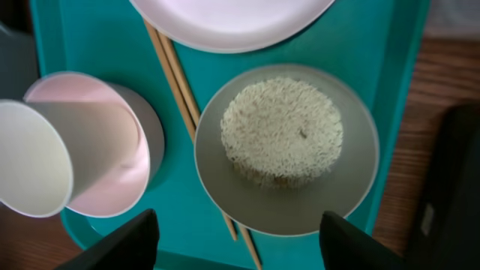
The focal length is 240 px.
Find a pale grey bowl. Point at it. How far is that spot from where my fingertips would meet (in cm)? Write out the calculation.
Where the fingertips would meet: pixel (237, 223), depth ≈ 9.5 cm
Pale grey bowl: pixel (279, 212), depth ≈ 19.6 cm
Forward = object depth − fingertip depth = 19.6 − 9.5 = 10.1 cm
Right of the fingertips ≈ 3.4 cm
Down from the fingertips ≈ 2.8 cm
Total distance = √(forward² + right² + down²) = √(10.1² + 3.4² + 2.8²) = 11.0 cm
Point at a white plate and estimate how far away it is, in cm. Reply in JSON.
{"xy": [226, 26], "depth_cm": 18.7}
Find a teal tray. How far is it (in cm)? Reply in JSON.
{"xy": [358, 43], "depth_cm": 17.8}
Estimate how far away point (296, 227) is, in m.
0.18
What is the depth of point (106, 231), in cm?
27.3
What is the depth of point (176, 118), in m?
0.22
